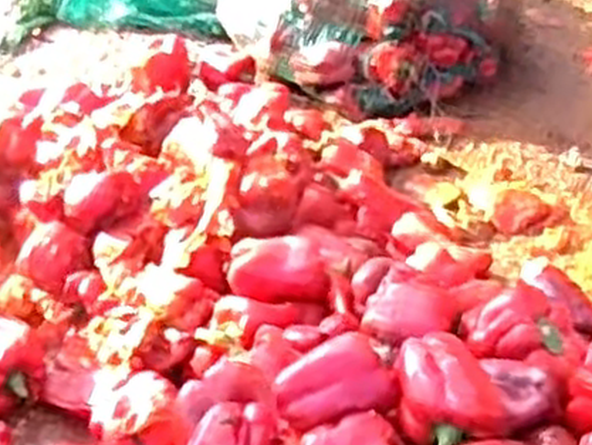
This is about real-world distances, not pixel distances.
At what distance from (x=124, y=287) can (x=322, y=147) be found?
30.1 cm

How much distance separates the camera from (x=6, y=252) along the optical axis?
42.48 inches

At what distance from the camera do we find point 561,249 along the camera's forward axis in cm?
105.2

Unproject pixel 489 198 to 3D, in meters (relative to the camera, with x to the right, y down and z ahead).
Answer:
(0.225, -0.028, 1.100)

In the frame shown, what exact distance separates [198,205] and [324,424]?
38.5 cm

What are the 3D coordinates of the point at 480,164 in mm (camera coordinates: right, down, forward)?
(229, -72, 1172)

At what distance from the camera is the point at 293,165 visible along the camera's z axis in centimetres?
102.1

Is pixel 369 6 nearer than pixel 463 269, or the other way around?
pixel 463 269

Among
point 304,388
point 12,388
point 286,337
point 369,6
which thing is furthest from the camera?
point 369,6

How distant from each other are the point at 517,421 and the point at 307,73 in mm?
697

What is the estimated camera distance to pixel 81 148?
1.058 m

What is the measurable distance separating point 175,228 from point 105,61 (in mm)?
513

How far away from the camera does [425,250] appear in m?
0.944

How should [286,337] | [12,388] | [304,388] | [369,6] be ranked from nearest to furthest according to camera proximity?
[304,388]
[286,337]
[12,388]
[369,6]

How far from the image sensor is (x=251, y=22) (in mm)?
1310

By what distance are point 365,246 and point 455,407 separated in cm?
40.3

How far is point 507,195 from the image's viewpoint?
1.095m

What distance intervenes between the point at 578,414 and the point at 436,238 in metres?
0.348

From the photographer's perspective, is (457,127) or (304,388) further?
(457,127)

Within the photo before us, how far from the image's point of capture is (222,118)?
986mm

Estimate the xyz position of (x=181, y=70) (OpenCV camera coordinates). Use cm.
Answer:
(-15.2, -20.2, 126.2)

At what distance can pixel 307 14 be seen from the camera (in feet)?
3.948

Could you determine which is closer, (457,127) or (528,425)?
(528,425)
